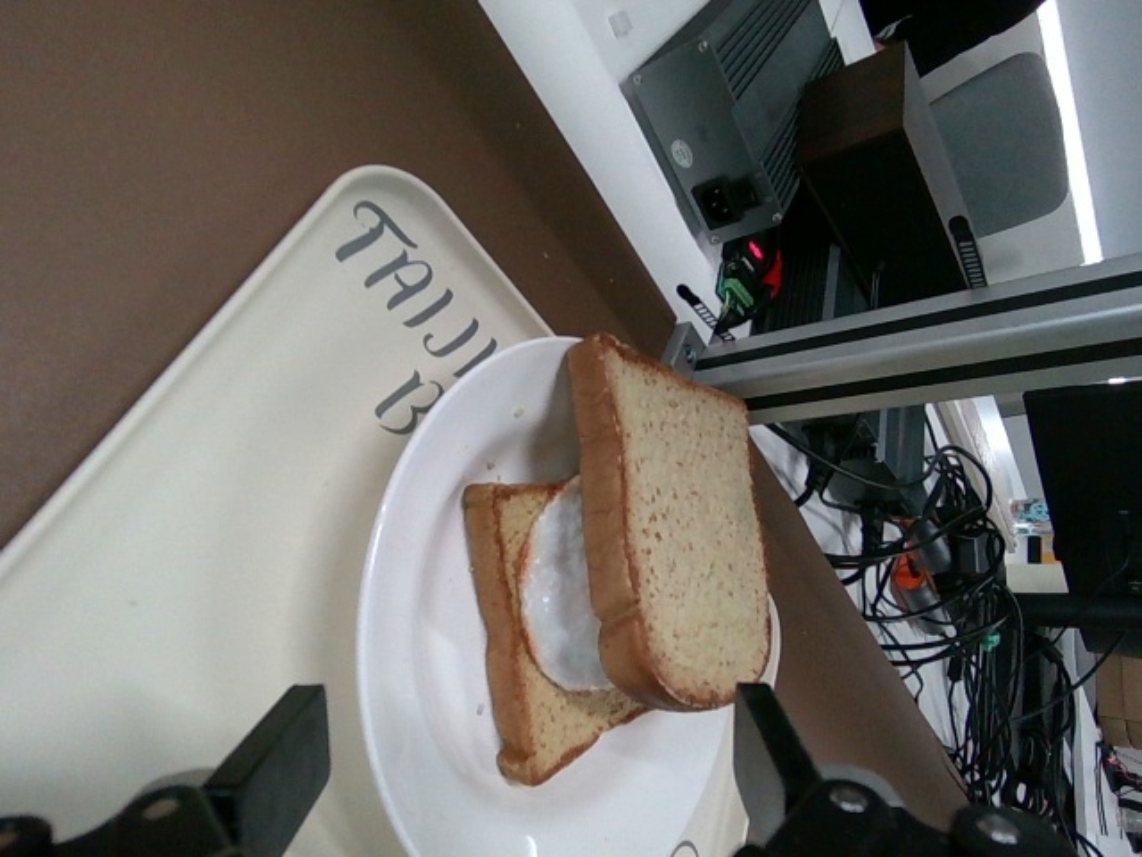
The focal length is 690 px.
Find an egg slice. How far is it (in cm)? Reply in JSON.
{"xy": [561, 625], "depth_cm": 26.7}
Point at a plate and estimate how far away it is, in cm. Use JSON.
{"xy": [628, 798], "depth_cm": 31.7}
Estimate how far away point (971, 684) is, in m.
0.860
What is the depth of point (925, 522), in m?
0.659
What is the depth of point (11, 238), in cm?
17.5
